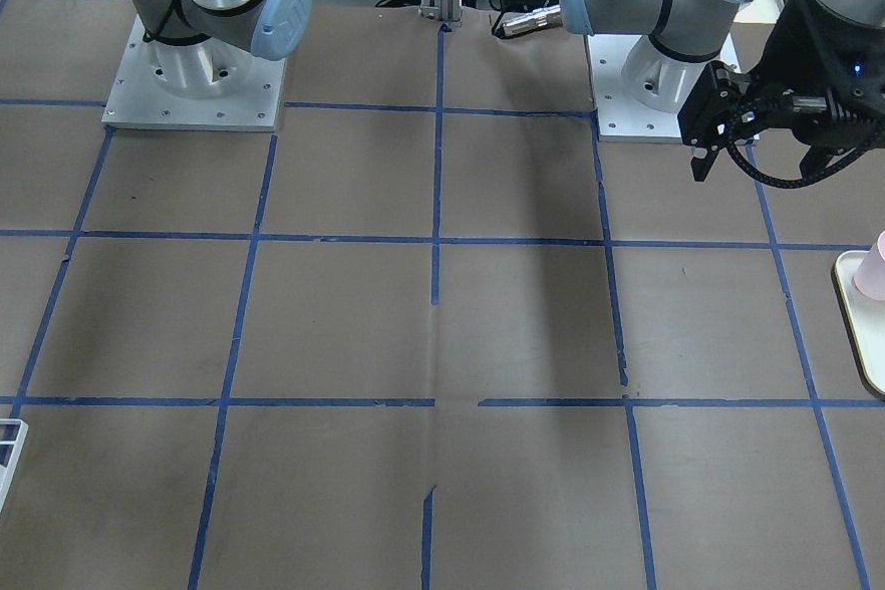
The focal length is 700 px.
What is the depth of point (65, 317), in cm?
89.1
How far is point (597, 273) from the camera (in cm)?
95.2
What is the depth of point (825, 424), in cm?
86.4
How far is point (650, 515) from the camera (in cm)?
79.8
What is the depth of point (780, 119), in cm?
49.2
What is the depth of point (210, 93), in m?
1.060
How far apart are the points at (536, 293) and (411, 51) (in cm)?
49.3
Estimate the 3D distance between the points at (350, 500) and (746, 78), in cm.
59.4
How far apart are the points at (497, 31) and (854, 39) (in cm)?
83.4
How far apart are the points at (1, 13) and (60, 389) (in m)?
0.722
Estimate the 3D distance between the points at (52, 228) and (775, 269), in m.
0.994
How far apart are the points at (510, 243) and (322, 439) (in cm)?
36.5
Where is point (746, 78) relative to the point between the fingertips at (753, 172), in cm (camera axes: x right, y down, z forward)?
-3.9, -4.8, -9.1
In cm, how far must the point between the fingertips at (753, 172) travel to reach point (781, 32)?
14.1
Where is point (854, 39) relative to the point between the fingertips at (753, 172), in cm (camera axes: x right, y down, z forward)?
0.2, -5.0, -15.6
